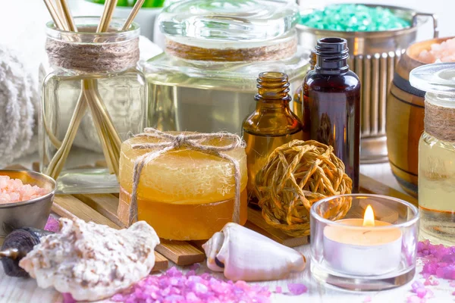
In three-dimensional space, how far apart are the point at <2, 189> and the twine tied around soap at <189, 144>? Use a full sentence. The twine tied around soap at <189, 144> lies at a distance from the point at <2, 189> of about 11.6 centimeters.
What's the camera's distance to the glass jar with reed diffuser at <89, 103>? Use a full sentence. The camera sees the glass jar with reed diffuser at <89, 103> at a depth of 77.4 centimeters.
How far is the point at <112, 116> from where the picture was taken? Use a full sentence. Judging by eye, the point at <112, 116> is 79.9 centimeters from the camera.
The point at <51, 259> and the twine tied around jar at <233, 52>: which of them is farther from the lens? Use a full sentence. Of the two, the point at <51, 259> and the twine tied around jar at <233, 52>, the farther is the twine tied around jar at <233, 52>.
So how far away from us is the twine tied around soap at <189, 144> in this picture? Use a full sentence. The twine tied around soap at <189, 144> appears at a camera distance of 72.0 centimeters.
Which is the more faraway one, the point at <390, 34> or the point at <2, 189>? Use a full sentence. Comparing the point at <390, 34> with the point at <2, 189>, the object at greater depth is the point at <390, 34>.
Please tell me the depth of the wooden bucket at <406, 118> as seen from the camera. Use a full sentence. Looking through the camera, the wooden bucket at <406, 118> is about 76.2 centimeters away.
